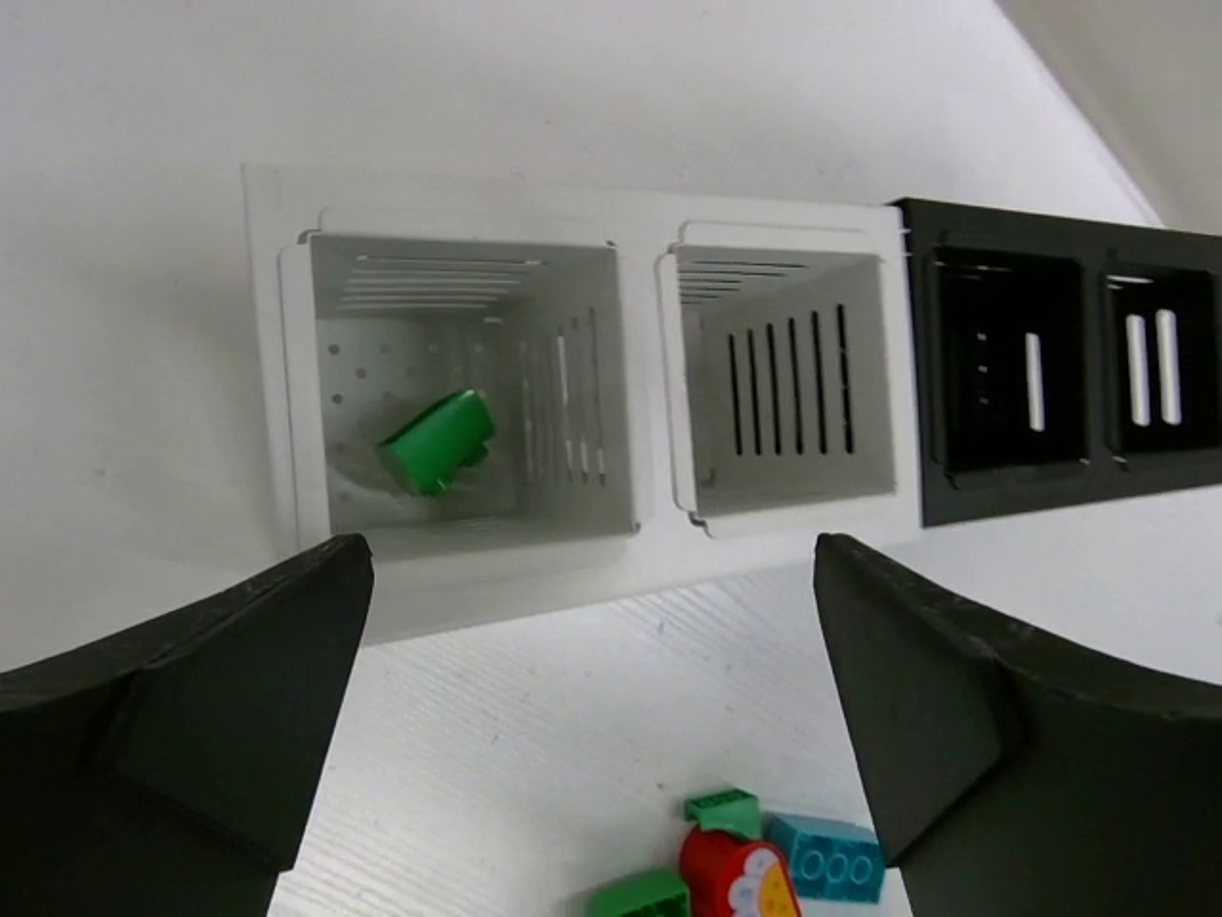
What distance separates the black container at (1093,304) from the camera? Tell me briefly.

Somewhere near 277 millimeters.

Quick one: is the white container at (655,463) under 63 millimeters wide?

No.

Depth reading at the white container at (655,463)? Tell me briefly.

Roughly 197 millimeters.

